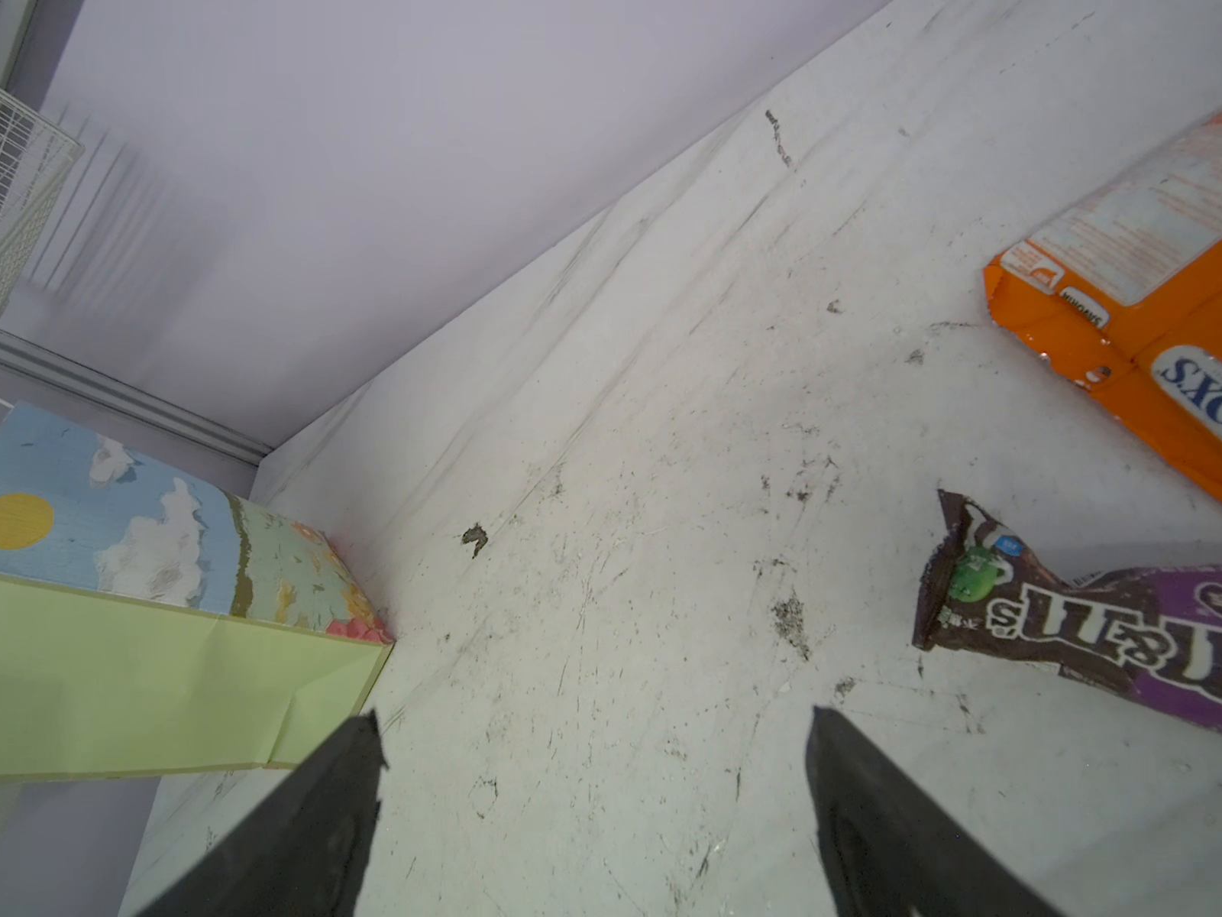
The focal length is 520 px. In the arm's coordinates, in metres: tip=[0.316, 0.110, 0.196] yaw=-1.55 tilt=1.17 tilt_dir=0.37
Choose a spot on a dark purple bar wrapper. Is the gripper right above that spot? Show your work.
Dark purple bar wrapper: pixel (1131, 643)
Going straight down, the gripper lands at: (856, 769)
Gap right in the picture ≈ 0.097 m
Gap up in the picture ≈ 0.027 m
Picture right, in the arm's axes = (cos(yaw), sin(yaw)) = (cos(-1.55), sin(-1.55)) = (0.021, -1.000)
Picture up, in the arm's axes = (-sin(yaw), cos(yaw)) = (1.000, 0.021)
Move = gap right × picture right + gap up × picture up = 0.097 × (0.021, -1.000) + 0.027 × (1.000, 0.021) = (0.029, -0.096) m
Target = tip + move = (0.316, 0.110) + (0.029, -0.096) = (0.345, 0.014) m
Length of the move = √(0.029² + (-0.096)²) = 0.100 m
Lined up (within 0.02 m)? 0.100 ≥ 0.02, so no
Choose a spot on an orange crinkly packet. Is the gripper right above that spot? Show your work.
Orange crinkly packet: pixel (1169, 318)
Going straight down, the gripper lands at: (856, 769)
Gap right in the picture ≈ 0.151 m
Gap up in the picture ≈ 0.127 m
Picture right, in the arm's axes = (cos(yaw), sin(yaw)) = (cos(-1.55), sin(-1.55)) = (0.021, -1.000)
Picture up, in the arm's axes = (-sin(yaw), cos(yaw)) = (1.000, 0.021)
Move = gap right × picture right + gap up × picture up = 0.151 × (0.021, -1.000) + 0.127 × (1.000, 0.021) = (0.130, -0.148) m
Target = tip + move = (0.316, 0.110) + (0.130, -0.148) = (0.446, -0.038) m
Length of the move = √(0.130² + (-0.148)²) = 0.197 m
Lined up (within 0.02 m)? 0.197 ≥ 0.02, so no
